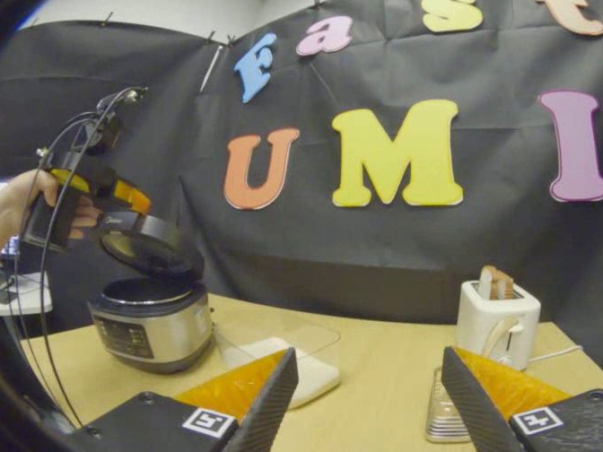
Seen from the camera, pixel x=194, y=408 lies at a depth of 7.5 cm.
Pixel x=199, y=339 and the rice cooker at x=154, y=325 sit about 11.3 cm from each other.
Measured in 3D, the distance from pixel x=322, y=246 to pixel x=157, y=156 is 79.5 cm.
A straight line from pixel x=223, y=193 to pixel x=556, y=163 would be 102.4 cm long.
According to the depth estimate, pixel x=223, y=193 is 105.6 cm from the camera.
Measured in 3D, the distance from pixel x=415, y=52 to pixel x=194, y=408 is 95.1 cm.
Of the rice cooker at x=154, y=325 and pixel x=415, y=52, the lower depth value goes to the rice cooker at x=154, y=325.
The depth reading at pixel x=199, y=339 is 51.6 cm.
